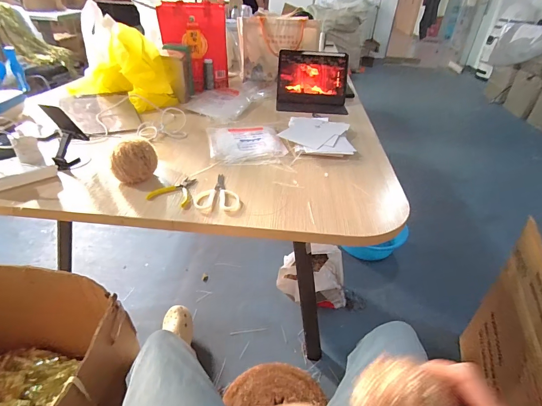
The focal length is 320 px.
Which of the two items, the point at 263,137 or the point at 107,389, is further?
the point at 263,137

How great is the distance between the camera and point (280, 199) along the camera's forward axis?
0.698 m

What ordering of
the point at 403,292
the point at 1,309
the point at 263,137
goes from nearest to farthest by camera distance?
1. the point at 263,137
2. the point at 1,309
3. the point at 403,292

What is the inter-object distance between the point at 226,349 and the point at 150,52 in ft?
3.500

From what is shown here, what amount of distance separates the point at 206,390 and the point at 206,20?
1.178 m

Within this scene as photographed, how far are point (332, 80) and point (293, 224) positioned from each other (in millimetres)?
809

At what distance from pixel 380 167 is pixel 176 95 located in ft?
2.460

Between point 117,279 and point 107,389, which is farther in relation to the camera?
point 117,279

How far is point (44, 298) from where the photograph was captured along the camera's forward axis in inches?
44.63

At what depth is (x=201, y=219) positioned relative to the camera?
624mm

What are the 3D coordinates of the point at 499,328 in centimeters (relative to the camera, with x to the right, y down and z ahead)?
(68.2, 37.4, 95.4)

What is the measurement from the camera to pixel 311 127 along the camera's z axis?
1.004 metres

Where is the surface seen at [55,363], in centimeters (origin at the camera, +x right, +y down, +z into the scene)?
(-64.6, 48.3, 97.3)

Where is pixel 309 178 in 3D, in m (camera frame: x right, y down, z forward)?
(0.092, -0.059, 0.777)

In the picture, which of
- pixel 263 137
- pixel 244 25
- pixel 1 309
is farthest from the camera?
pixel 244 25

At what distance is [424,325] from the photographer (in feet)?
4.219

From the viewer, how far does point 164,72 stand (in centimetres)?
107.9

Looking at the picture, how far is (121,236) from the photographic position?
1681mm

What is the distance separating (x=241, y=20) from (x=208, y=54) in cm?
29.5

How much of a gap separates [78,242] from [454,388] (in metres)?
1.718

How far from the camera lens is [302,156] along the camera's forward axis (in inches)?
34.02

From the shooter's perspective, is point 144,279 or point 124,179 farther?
point 144,279

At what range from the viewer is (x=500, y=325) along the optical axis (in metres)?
0.952
